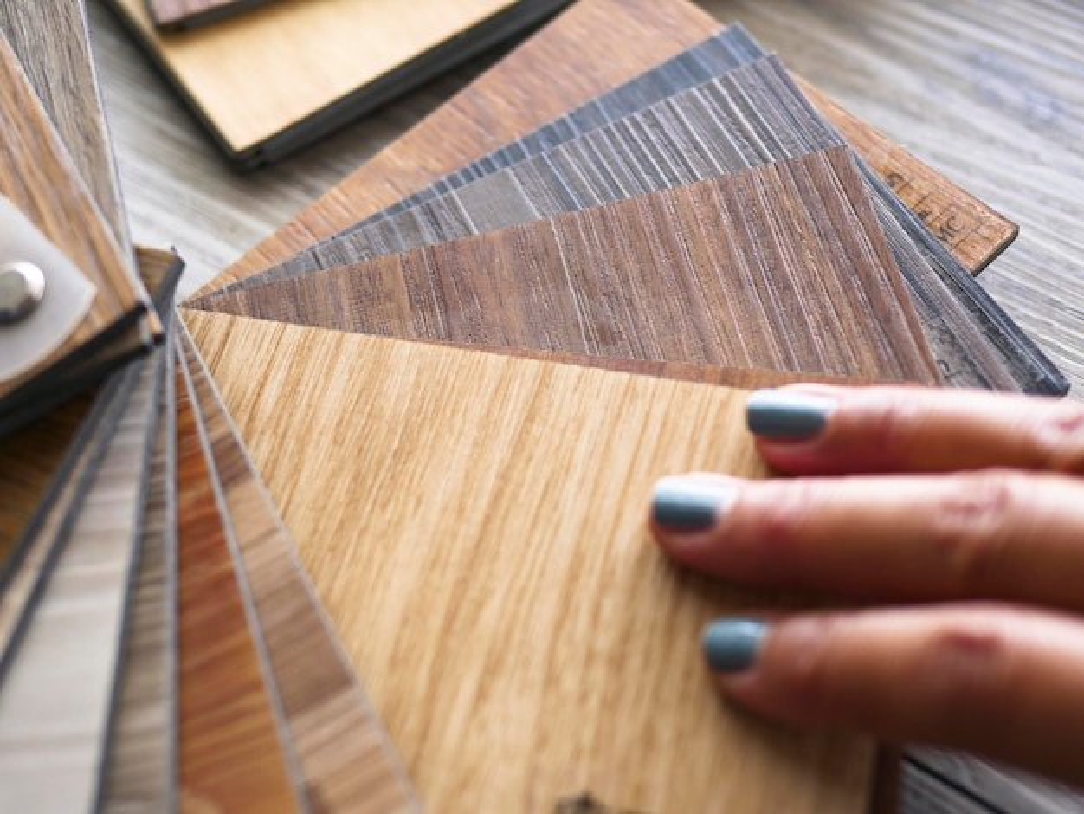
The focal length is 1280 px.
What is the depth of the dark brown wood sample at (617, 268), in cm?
26.0
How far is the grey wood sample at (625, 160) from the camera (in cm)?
29.3
